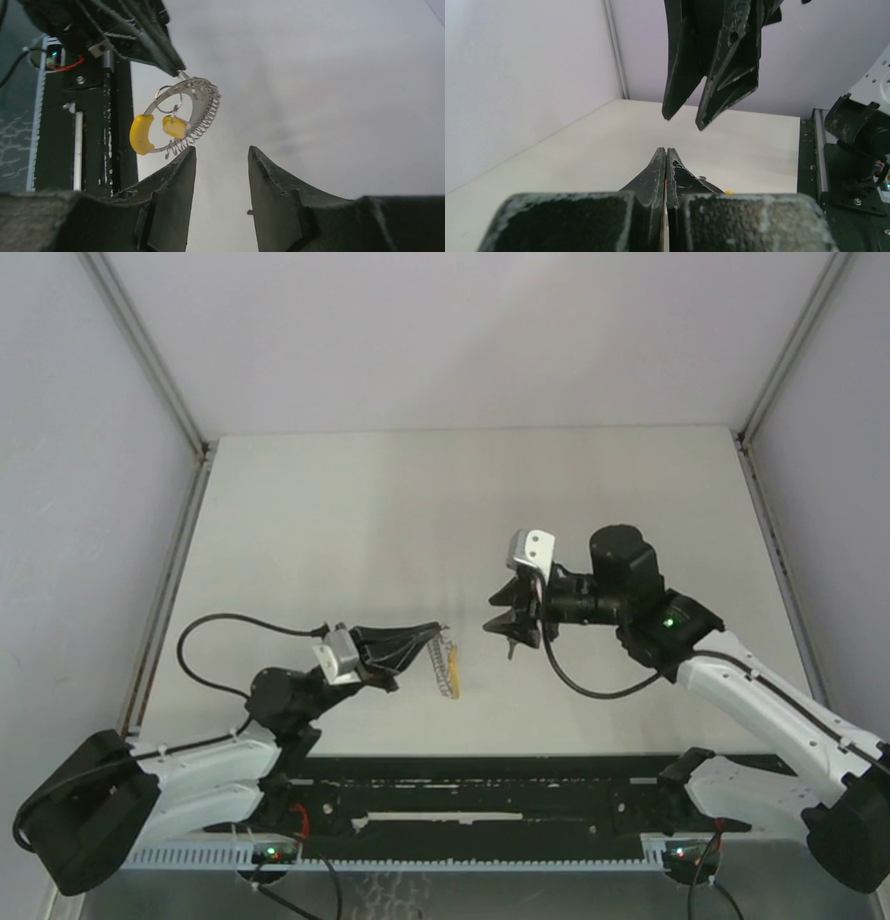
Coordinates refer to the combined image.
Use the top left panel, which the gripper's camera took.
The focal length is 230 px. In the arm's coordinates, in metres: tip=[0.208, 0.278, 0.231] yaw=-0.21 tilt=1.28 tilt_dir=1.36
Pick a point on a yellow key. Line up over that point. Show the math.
Yellow key: pixel (174, 126)
Going straight down, the gripper lands at: (221, 191)
Offset right in the image ≈ -0.043 m
Offset up in the image ≈ 0.038 m
Image right, in the arm's axes = (cos(yaw), sin(yaw)) = (cos(-0.21), sin(-0.21)) = (0.978, -0.208)
Image up, in the arm's axes = (-sin(yaw), cos(yaw)) = (0.208, 0.978)
Move = offset right × image right + offset up × image up = -0.043 × (0.978, -0.208) + 0.038 × (0.208, 0.978) = (-0.034, 0.046) m
New position = tip + move = (0.208, 0.278) + (-0.034, 0.046) = (0.174, 0.324) m
Distance to move = √((-0.034)² + 0.046²) = 0.057 m
Lined up already (within 0.02 m)? 0.057 ≥ 0.02, so no
